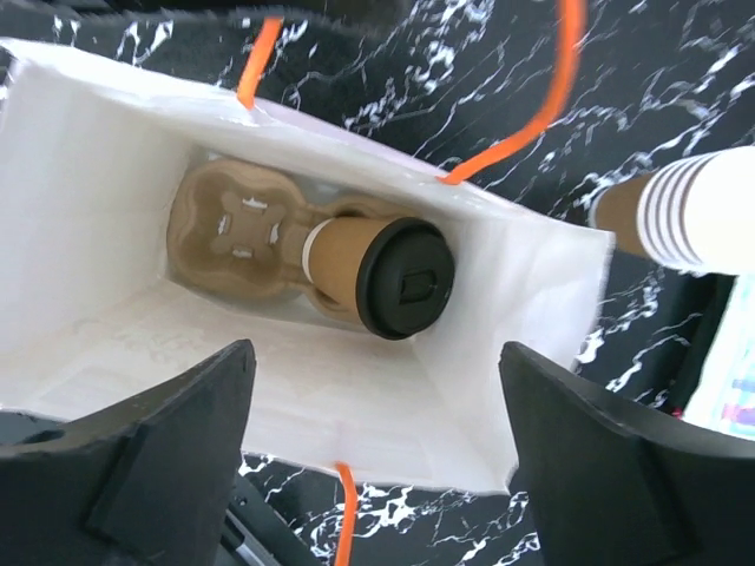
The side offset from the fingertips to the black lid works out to 18mm to the right.
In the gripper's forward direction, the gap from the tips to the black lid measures 125mm.
